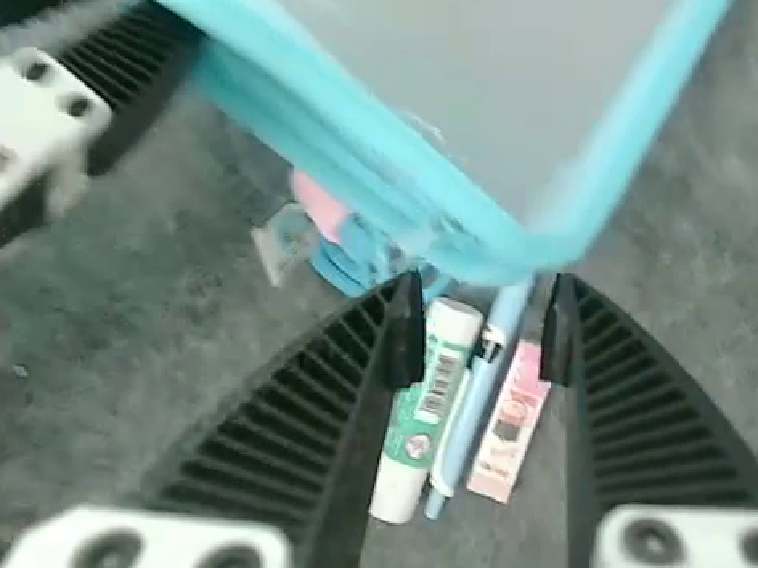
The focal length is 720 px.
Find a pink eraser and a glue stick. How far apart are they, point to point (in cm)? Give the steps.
Pink eraser: pixel (511, 422), depth ≈ 27.4 cm
Glue stick: pixel (416, 416), depth ≈ 26.6 cm
Offset in the image plane ≈ 3.5 cm
Depth offset = 27.4 - 26.6 = 0.8 cm
Distance = sqrt(offset in the image plane^2 + depth offset^2) = sqrt(3.5^2 + 0.8^2) = 3.6 cm
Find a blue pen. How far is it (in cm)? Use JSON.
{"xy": [472, 406], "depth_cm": 27.1}
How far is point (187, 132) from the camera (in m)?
0.270
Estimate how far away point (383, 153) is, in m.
0.171
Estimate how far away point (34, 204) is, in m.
0.136
